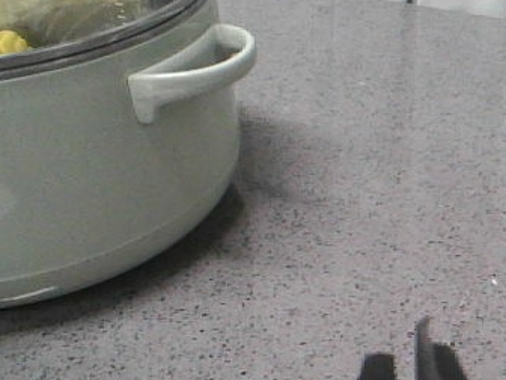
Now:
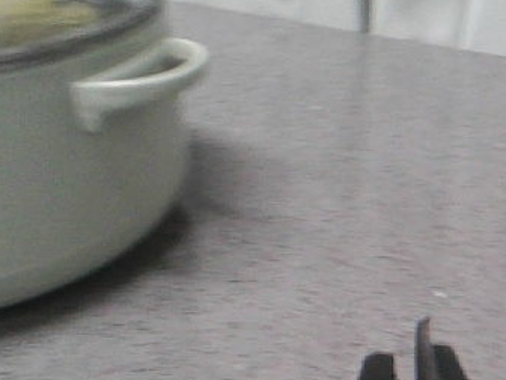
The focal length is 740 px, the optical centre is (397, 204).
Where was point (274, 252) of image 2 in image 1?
[328, 237]
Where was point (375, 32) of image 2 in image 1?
[419, 2]
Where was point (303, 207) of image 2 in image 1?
[354, 189]
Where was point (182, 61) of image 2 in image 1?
[232, 49]
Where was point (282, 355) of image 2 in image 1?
[340, 344]
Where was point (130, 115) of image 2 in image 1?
[188, 104]
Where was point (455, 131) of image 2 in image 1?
[505, 108]
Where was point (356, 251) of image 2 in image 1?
[409, 235]
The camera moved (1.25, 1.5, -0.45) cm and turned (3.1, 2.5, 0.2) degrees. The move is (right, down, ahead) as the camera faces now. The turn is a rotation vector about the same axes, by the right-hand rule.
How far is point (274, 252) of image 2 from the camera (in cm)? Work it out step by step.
Match in image 1: (328, 237)
Lens distortion: small
Without the rotation = (328, 237) rotated by (-3.1, -2.5, -0.2) degrees = (295, 278)
Parallax in y = 278 - 252 = 26 px
Pixels from centre = 278 - 204 = 74 px
Depth = (focal length * move down - pixels from centre * move ahead) / parallax = (740 * 1.5 - 74 * (-0.45)) / 26 = (1110 - (-33.3)) / 26 = 1143.3 / 26 = 44.0 cm
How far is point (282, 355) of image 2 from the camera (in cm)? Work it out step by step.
Match in image 1: (340, 344)
Lens distortion: small
Without the rotation = (340, 344) rotated by (-3.1, -2.5, -0.2) degrees = (307, 387)
Parallax in y = 387 - 355 = 32 px
Pixels from centre = 387 - 204 = 183 px
Depth = (focal length * move down - pixels from centre * move ahead) / parallax = (740 * 1.5 - 183 * (-0.45)) / 32 = (1110 - (-82.35)) / 32 = 1192.35 / 32 = 37.3 cm
